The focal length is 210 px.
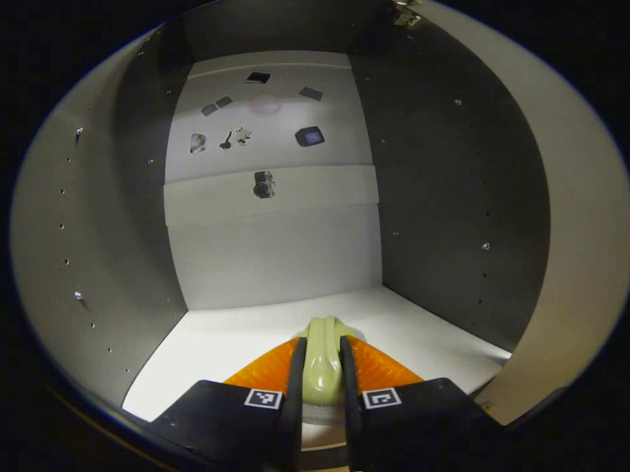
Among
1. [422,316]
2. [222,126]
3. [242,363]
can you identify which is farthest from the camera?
[222,126]

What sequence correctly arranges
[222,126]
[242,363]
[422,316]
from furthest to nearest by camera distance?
1. [222,126]
2. [422,316]
3. [242,363]

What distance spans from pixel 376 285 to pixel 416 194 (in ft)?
0.708

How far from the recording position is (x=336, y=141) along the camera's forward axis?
1.107 feet

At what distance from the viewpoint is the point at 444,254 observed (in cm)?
21.2

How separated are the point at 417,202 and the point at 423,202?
12 mm

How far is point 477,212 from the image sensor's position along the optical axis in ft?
0.513

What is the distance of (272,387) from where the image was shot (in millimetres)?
74

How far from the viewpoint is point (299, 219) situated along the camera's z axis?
0.335 metres

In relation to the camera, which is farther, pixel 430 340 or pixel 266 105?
pixel 266 105

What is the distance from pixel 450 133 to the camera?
0.163 m

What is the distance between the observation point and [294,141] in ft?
1.060

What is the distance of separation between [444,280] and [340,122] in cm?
34.3

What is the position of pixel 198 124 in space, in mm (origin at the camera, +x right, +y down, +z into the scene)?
(-210, -227, 284)

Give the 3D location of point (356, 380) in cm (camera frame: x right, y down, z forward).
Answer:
(2.0, 8.2, 8.0)

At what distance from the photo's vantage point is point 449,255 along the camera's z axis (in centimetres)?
20.4

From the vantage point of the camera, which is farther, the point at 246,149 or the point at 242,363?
the point at 246,149

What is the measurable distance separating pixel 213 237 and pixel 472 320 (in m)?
0.374

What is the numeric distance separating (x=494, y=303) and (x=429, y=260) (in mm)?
114

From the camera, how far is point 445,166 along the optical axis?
0.187 m

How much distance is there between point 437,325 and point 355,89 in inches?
19.78

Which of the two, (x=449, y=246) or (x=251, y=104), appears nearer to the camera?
(x=449, y=246)

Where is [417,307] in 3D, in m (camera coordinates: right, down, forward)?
(0.151, 0.120, 0.266)
